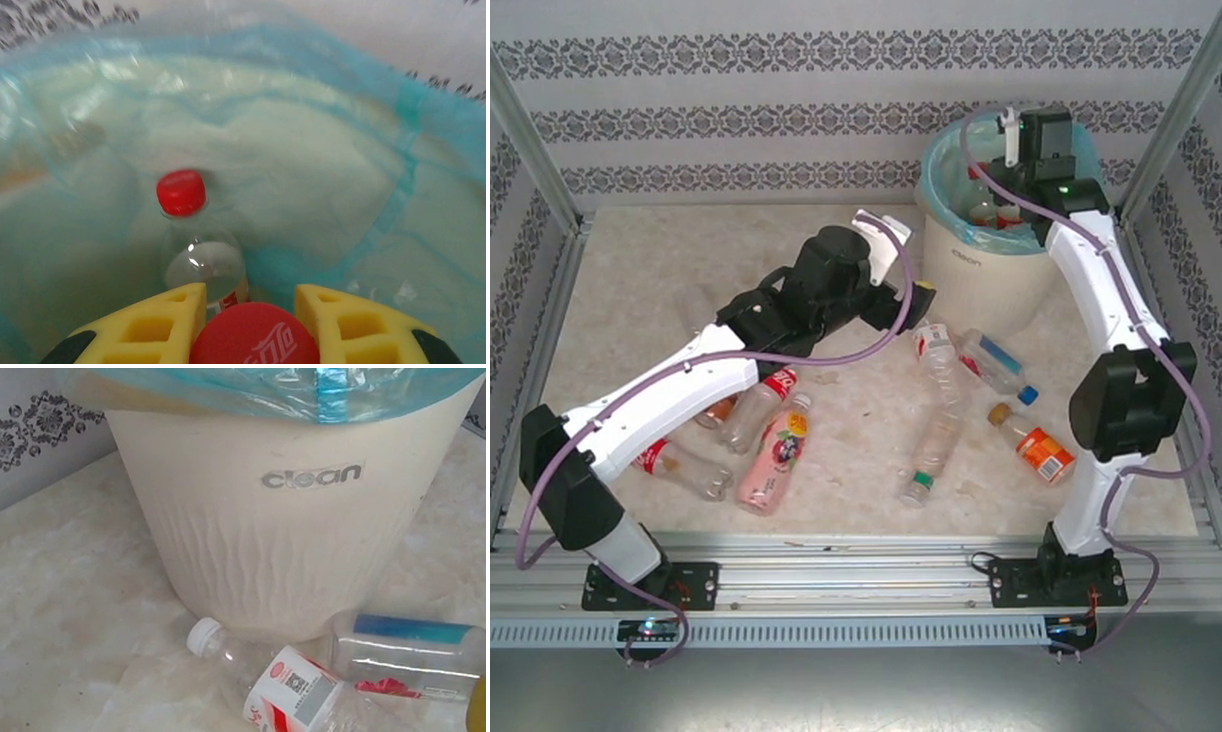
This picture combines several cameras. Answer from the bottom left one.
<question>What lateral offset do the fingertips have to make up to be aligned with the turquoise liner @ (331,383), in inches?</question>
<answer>For the turquoise liner @ (331,383): 1.5 in to the right.</answer>
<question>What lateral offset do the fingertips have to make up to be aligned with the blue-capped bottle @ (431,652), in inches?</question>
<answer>For the blue-capped bottle @ (431,652): 6.0 in to the right.</answer>
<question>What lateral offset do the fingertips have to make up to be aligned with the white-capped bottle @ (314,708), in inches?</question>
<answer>For the white-capped bottle @ (314,708): 2.3 in to the right.</answer>
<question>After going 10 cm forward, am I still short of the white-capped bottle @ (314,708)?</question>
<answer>yes</answer>
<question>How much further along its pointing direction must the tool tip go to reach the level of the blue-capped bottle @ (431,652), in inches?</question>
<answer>Around 8.5 in forward.</answer>
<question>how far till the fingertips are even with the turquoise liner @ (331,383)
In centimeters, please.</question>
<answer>Looks like 11.8 cm.</answer>
